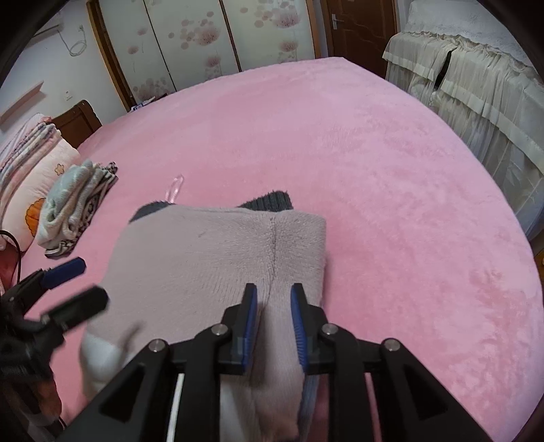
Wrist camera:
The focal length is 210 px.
Euclidean distance the point at [367, 312] to the point at [270, 343] (centimetres) = 8
3D dist the point at [208, 243] to the point at [420, 349] (centimetres) = 21
the point at [329, 60] behind the point at [367, 312] (depth) (centimetres) = 66
the point at [208, 243] range from camera (centimetres) = 18
